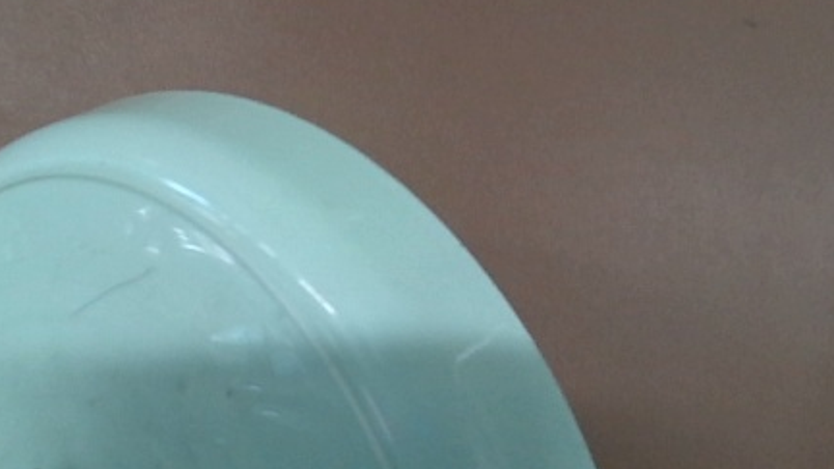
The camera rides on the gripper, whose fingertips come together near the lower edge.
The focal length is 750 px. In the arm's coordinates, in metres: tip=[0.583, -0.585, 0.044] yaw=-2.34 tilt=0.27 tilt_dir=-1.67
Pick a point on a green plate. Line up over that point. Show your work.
Green plate: pixel (213, 354)
Going straight down, the gripper lands at: (287, 451)
Gap right in the picture ≈ -0.019 m
Gap up in the picture ≈ 0.031 m
Picture right, in the arm's axes = (cos(yaw), sin(yaw)) = (cos(-2.34), sin(-2.34)) = (-0.696, -0.718)
Picture up, in the arm's axes = (-sin(yaw), cos(yaw)) = (0.718, -0.696)
Move = gap right * picture right + gap up * picture up = -0.019 * (-0.696, -0.718) + 0.031 * (0.718, -0.696) = (0.035, -0.008) m
New position = tip + move = (0.583, -0.585) + (0.035, -0.008) = (0.618, -0.593) m
Length of the move = sqrt(0.035^2 + (-0.008)^2) = 0.036 m
Lined up before moving (within 0.02 m)? 0.036 >= 0.02, so no
